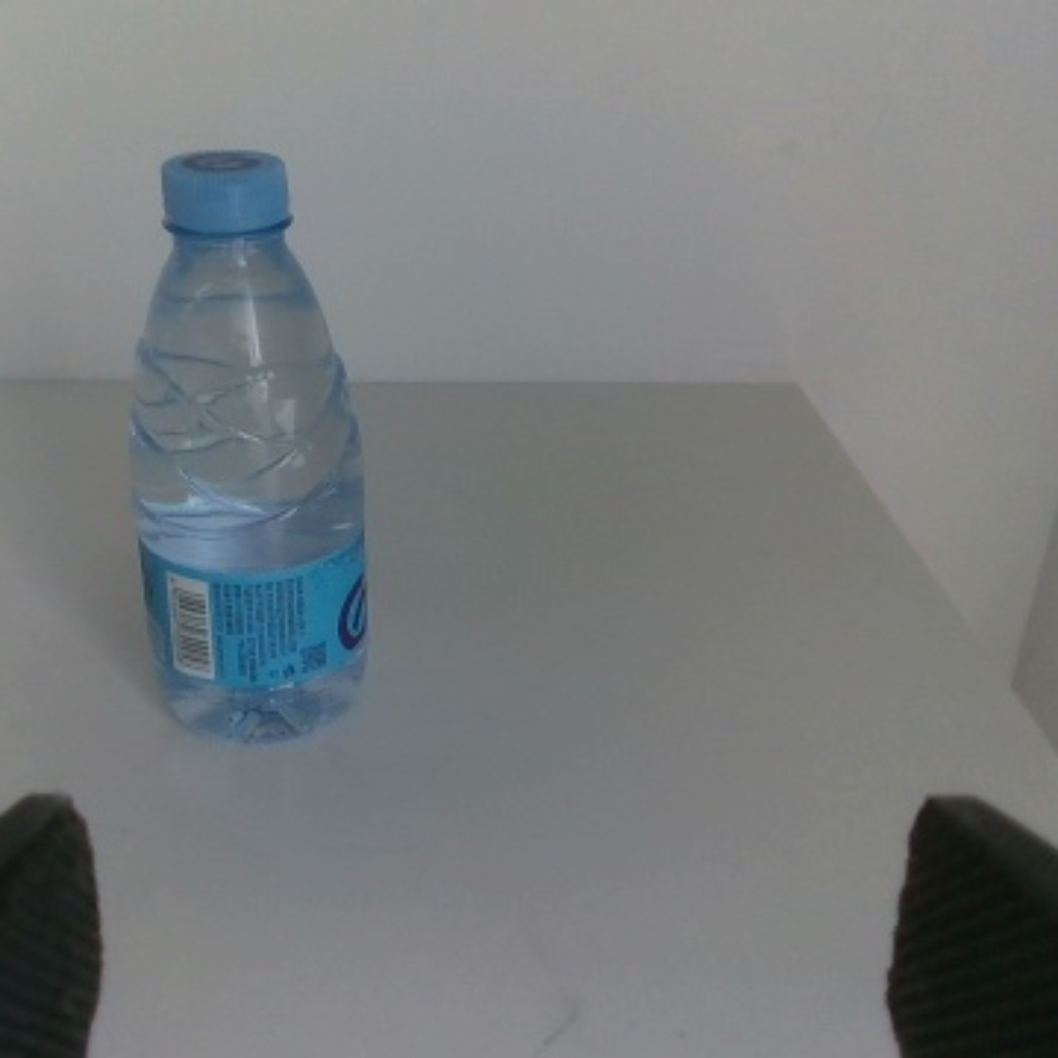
the bottle tip-to-tip length ... 7 inches.
depth reading for the bottle ... 14 inches.
